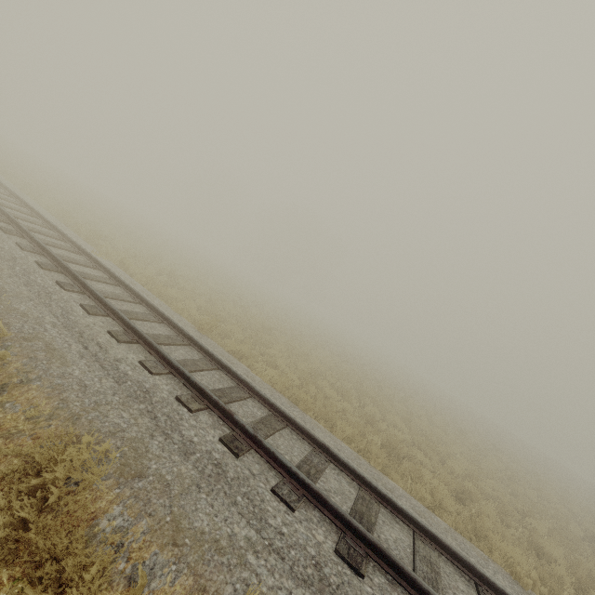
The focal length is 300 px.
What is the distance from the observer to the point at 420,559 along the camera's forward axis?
454 centimetres

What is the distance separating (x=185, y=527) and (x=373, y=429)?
25.8 ft

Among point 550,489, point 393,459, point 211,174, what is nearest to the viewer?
point 393,459

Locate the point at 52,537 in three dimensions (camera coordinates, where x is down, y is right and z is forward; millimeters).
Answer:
(2117, -2158, 2621)

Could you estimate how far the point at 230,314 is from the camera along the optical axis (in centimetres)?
1578

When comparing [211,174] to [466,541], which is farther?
[211,174]

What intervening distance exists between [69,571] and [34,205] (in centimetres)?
1620

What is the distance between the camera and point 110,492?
128 inches

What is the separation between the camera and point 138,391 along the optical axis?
4.82 meters

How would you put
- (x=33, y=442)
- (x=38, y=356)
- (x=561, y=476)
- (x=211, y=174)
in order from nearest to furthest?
(x=33, y=442), (x=38, y=356), (x=561, y=476), (x=211, y=174)

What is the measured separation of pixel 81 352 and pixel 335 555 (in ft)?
16.3

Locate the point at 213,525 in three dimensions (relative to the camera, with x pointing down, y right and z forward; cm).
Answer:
(262, -96, 341)

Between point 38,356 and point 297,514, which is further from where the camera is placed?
point 38,356

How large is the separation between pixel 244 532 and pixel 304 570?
0.80 meters

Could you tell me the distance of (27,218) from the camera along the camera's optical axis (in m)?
10.1

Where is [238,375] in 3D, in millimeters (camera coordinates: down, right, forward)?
(1805, -1373, 6918)

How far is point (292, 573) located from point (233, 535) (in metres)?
0.79

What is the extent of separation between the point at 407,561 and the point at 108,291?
851cm

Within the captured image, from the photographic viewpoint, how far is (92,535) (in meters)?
2.95

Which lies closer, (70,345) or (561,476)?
(70,345)

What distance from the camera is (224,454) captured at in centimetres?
443

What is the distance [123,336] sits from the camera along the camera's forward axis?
6000mm
